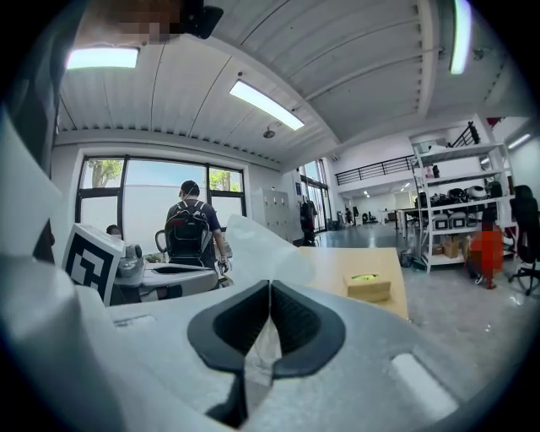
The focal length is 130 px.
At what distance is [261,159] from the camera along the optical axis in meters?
3.022

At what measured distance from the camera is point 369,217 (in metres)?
4.254

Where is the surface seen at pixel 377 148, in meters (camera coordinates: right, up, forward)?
(3.682, 2.325, 3.382)

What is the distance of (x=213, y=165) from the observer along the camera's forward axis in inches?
97.46

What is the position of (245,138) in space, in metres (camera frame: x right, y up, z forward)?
(-0.513, 1.495, 2.237)

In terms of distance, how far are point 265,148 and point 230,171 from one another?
0.948 meters

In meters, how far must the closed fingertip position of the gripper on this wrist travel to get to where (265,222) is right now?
2.427

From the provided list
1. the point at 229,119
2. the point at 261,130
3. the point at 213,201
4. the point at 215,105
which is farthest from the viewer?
the point at 213,201

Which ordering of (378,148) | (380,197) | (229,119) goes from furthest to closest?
(380,197)
(378,148)
(229,119)

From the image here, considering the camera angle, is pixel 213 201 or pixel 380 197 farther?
pixel 380 197

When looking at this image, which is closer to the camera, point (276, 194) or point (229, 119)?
point (229, 119)

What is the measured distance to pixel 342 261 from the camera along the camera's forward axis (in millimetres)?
835

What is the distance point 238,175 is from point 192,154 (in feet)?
3.791

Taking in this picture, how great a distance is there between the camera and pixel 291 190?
3.914 metres

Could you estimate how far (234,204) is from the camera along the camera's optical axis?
9.304 ft

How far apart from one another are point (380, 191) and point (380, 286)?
5.273m

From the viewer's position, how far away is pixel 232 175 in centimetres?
280.8

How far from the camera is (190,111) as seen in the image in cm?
134.2

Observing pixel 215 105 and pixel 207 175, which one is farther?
pixel 207 175

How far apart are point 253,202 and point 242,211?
1.316ft

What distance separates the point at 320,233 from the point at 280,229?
246.8 centimetres

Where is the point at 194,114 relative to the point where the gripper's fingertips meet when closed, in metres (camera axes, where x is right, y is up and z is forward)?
(-1.123, 1.541, 1.304)

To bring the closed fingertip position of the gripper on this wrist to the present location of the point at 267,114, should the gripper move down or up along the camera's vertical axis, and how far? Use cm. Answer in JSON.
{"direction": "up", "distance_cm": 162.8}

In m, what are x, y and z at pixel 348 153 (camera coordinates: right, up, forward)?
(2.907, 2.384, 4.157)

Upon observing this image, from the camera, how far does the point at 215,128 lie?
1815 mm

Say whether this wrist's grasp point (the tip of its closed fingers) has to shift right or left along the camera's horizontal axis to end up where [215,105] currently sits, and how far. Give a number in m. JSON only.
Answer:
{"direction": "left", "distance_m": 0.763}

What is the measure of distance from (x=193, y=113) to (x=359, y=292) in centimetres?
248.4
